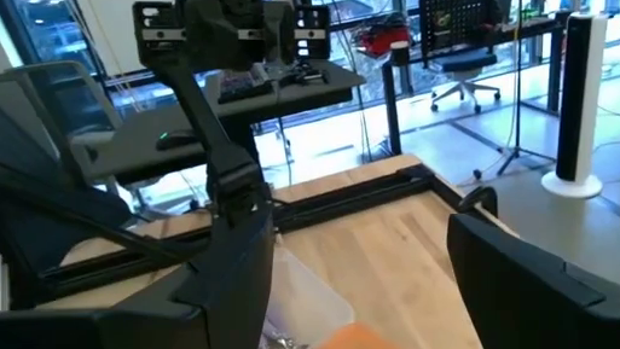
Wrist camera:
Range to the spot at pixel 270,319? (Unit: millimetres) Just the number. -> 536
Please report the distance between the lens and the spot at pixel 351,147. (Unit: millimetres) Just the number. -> 3159
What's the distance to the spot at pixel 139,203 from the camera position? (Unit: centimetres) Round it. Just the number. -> 247
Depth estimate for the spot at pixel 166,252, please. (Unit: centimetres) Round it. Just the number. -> 70
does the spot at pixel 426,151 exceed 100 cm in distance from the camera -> Yep.
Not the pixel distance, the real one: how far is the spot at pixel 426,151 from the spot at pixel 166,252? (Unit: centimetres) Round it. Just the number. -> 250
